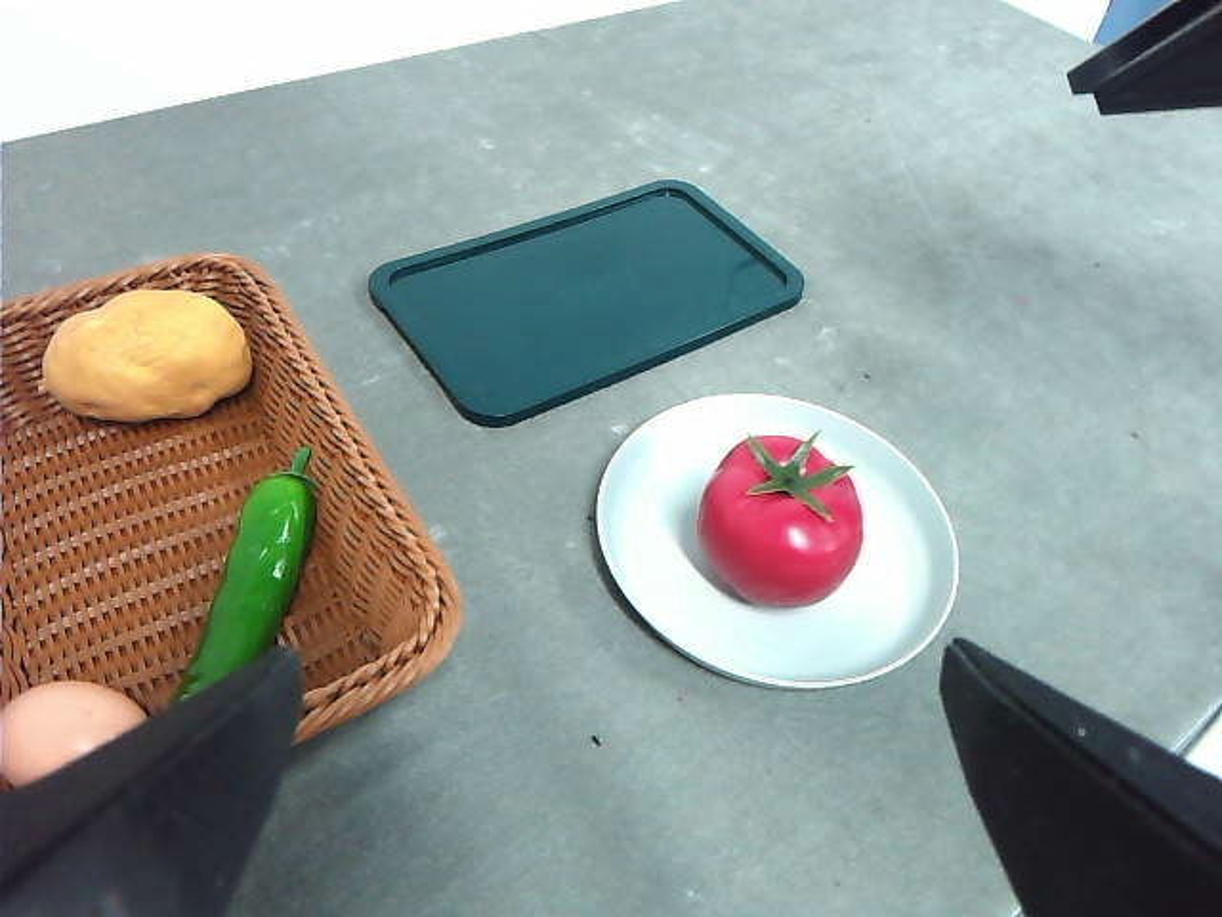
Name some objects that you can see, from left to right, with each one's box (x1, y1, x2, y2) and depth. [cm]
1. brown wicker basket: [0, 254, 460, 741], 41.6 cm
2. pink egg: [0, 680, 147, 787], 31.7 cm
3. yellow potato: [42, 290, 252, 422], 42.0 cm
4. green chili pepper: [176, 447, 315, 699], 38.3 cm
5. dark green tray: [369, 181, 804, 426], 55.8 cm
6. white plate: [596, 394, 959, 688], 44.6 cm
7. red tomato: [697, 436, 863, 606], 41.2 cm

